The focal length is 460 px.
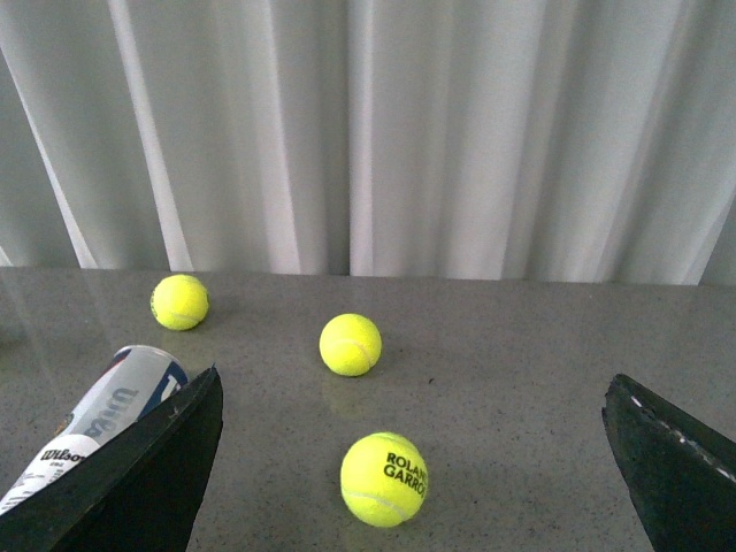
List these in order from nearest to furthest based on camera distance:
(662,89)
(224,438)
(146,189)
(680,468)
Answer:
(680,468), (224,438), (662,89), (146,189)

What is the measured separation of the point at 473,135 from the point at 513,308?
0.793 ft

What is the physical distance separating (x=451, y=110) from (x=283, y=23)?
0.761 feet

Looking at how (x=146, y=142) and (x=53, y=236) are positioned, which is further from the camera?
(x=53, y=236)

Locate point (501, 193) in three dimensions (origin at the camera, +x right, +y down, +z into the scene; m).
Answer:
(0.183, -0.121, 0.629)

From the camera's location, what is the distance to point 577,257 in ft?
2.25

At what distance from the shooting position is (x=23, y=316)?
60.8cm

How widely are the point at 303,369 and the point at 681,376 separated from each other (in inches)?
17.00

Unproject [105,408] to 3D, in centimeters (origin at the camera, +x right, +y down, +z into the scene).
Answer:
(-21.5, 10.4, 37.0)

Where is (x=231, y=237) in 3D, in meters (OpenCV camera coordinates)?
(-0.214, -0.069, 0.717)

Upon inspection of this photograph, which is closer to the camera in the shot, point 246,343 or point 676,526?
point 676,526

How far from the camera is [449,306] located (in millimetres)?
639

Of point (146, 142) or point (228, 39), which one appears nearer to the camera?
point (228, 39)

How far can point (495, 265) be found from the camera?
0.69 metres

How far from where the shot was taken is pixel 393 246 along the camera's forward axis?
0.69m

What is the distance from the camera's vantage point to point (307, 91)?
1.888 feet

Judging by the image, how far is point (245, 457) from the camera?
0.42 m

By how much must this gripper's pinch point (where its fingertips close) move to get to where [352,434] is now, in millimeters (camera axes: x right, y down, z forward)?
(-23, 125, 340)

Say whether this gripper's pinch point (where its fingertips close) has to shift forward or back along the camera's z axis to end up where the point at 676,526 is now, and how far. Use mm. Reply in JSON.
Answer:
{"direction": "back", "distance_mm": 22}

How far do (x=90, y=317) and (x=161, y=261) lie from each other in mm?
164

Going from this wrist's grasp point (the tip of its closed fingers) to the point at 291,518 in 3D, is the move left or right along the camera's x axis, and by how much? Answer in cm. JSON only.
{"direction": "left", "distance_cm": 7.0}

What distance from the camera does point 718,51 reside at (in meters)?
0.55

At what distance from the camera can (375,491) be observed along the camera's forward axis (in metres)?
0.33

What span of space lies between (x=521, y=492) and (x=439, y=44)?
50.0cm

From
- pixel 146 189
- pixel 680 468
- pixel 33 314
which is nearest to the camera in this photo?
pixel 680 468

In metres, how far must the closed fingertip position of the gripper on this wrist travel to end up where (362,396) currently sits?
0.40

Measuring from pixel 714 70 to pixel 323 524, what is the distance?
677 millimetres
